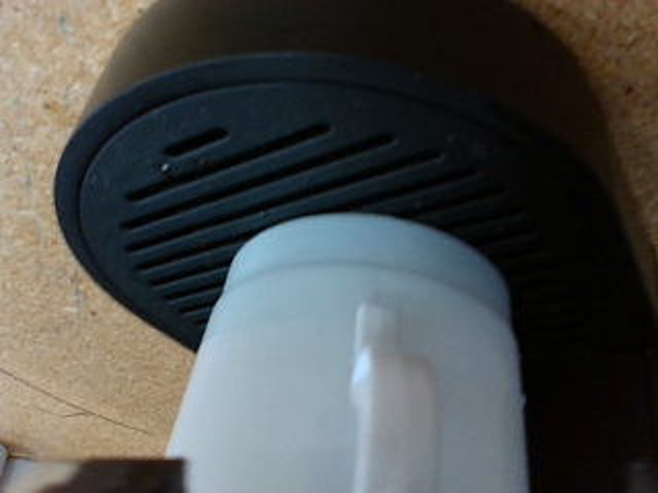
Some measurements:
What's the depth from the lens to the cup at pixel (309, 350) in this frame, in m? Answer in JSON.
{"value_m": 0.104}
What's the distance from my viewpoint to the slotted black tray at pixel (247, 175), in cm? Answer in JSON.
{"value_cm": 11.5}
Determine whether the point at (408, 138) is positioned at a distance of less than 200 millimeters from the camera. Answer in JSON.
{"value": true}
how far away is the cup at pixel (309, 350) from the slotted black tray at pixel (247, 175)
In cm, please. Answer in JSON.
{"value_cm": 3.4}
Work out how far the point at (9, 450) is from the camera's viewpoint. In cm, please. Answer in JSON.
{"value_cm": 42.1}
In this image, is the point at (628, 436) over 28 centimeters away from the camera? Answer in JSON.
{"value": false}
